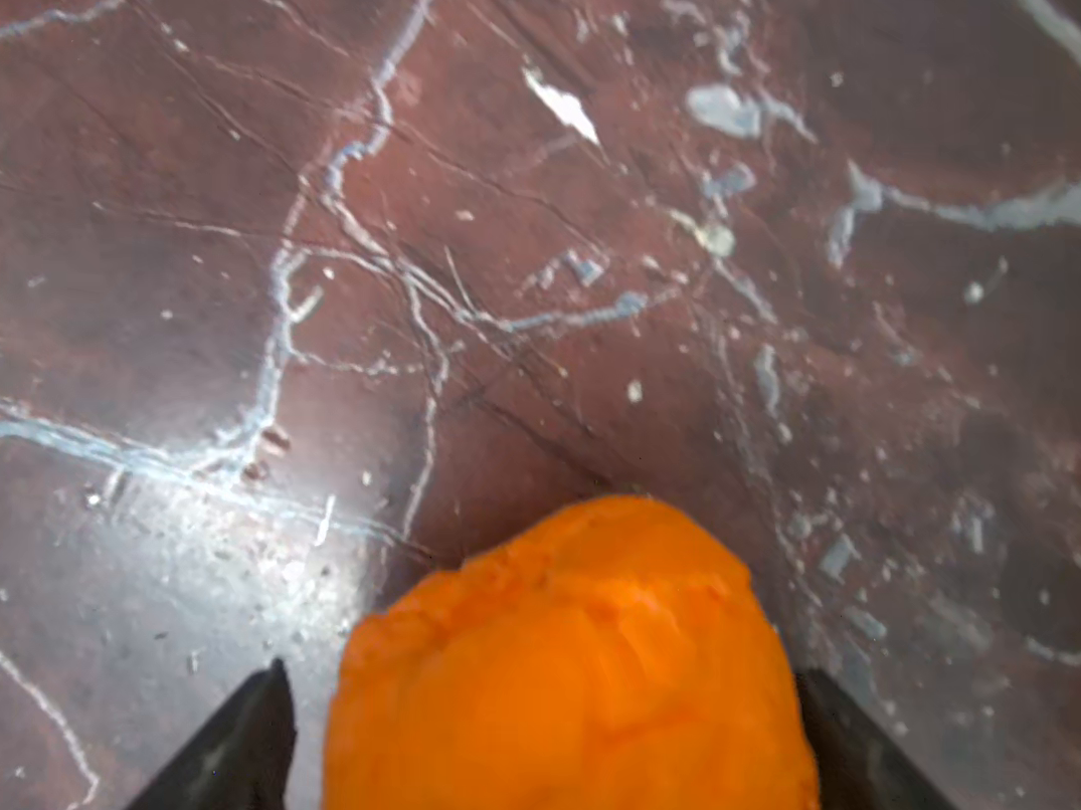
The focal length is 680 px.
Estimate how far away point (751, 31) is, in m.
0.116
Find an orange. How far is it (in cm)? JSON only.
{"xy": [566, 761], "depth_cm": 6.3}
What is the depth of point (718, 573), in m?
0.077
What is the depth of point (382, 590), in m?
0.120
